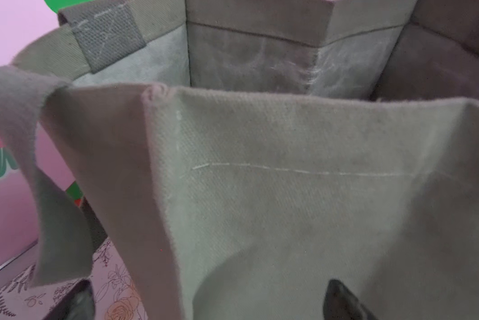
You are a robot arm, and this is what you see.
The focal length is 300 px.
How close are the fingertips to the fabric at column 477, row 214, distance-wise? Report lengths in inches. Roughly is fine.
~3 inches
